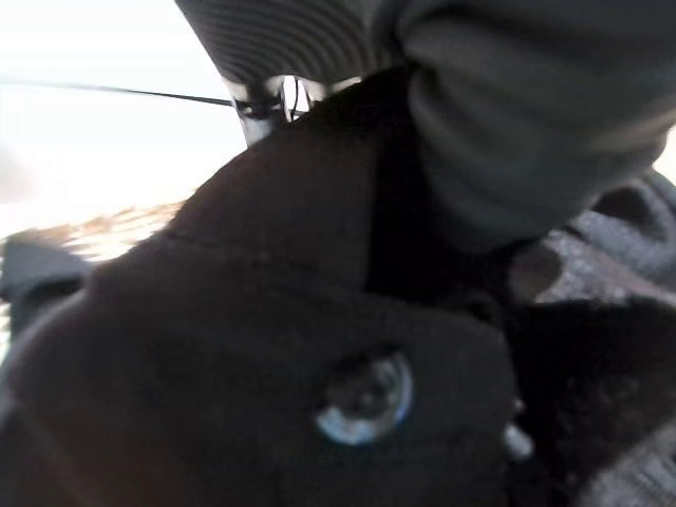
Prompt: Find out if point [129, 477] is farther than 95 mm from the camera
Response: No.

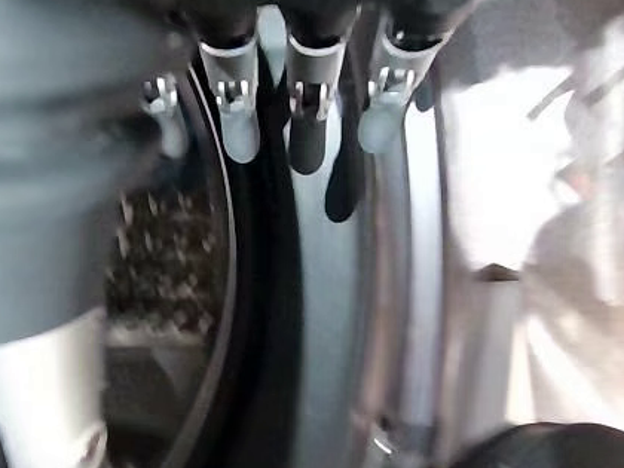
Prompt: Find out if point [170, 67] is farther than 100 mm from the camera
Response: No.

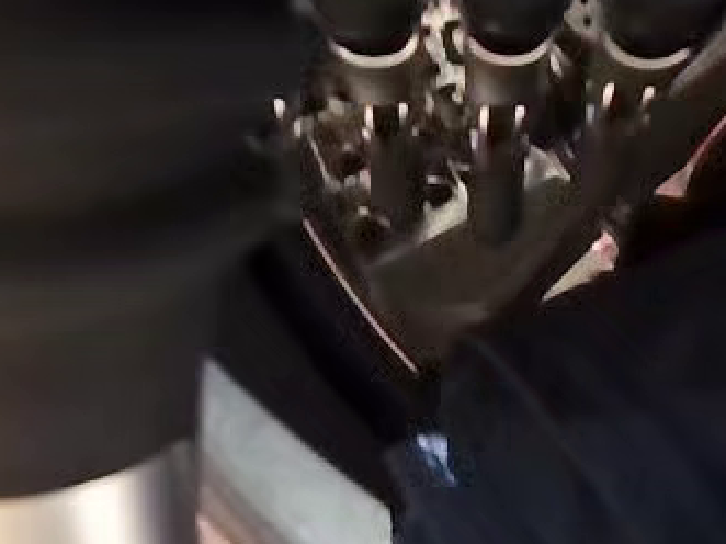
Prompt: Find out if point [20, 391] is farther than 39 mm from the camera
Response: Yes.

